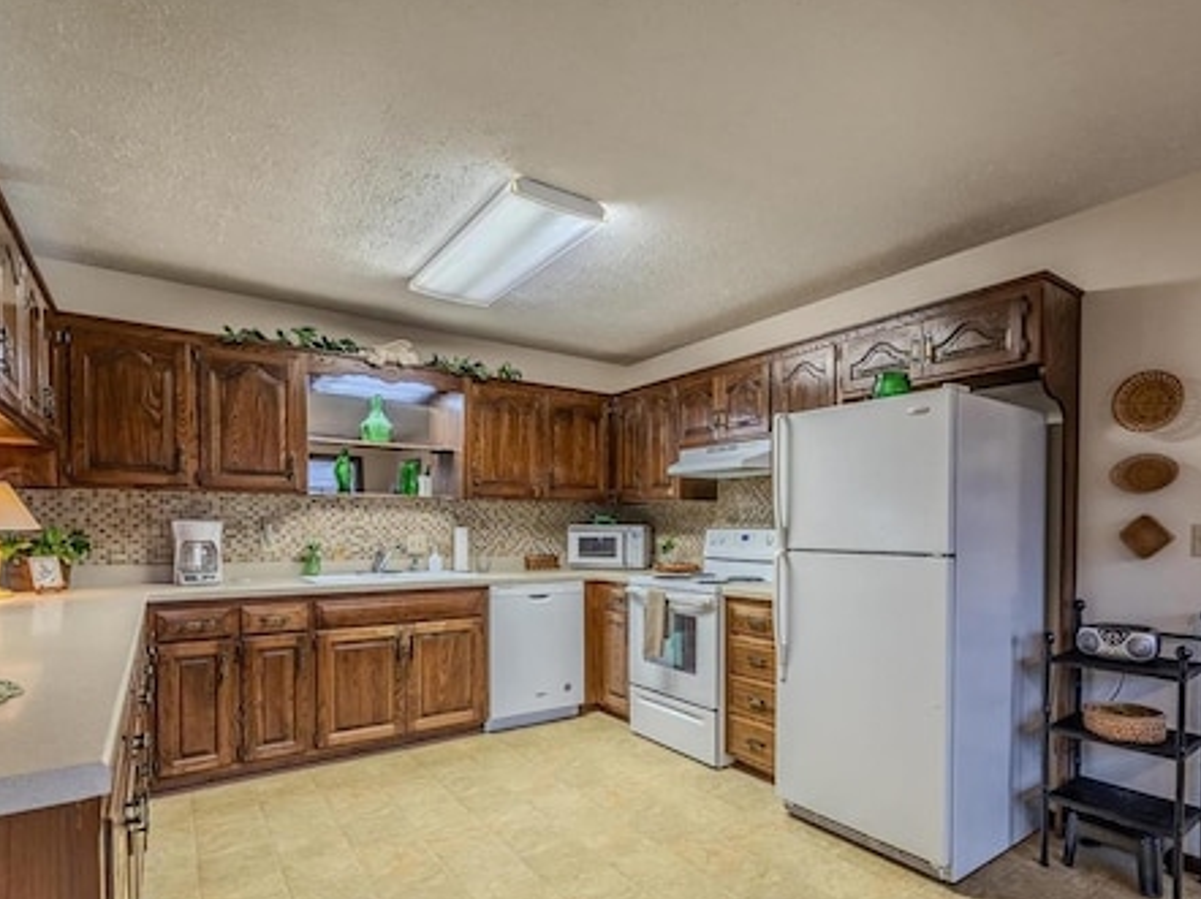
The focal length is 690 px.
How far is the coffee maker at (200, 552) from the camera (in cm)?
348.2
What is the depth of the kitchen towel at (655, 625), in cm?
385.2
